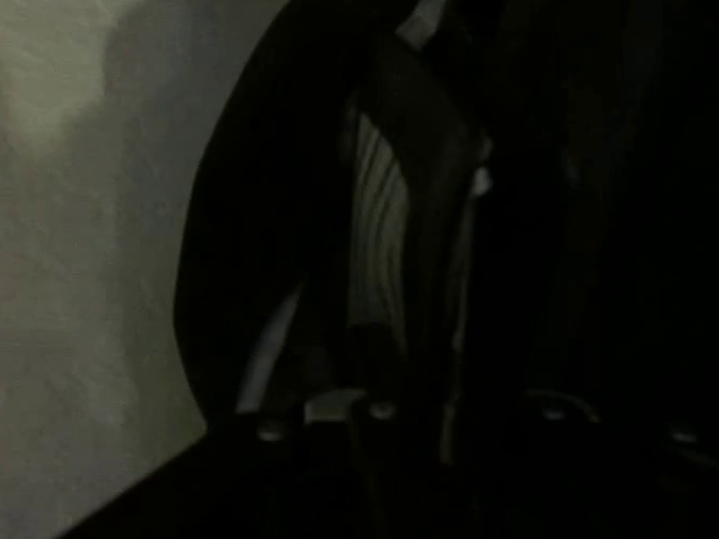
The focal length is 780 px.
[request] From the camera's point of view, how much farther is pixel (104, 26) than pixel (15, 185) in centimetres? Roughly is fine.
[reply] about 7 cm
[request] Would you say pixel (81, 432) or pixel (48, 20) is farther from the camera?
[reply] pixel (48, 20)
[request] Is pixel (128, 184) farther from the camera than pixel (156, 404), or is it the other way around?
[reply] pixel (128, 184)
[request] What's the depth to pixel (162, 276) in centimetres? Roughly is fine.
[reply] about 24 cm
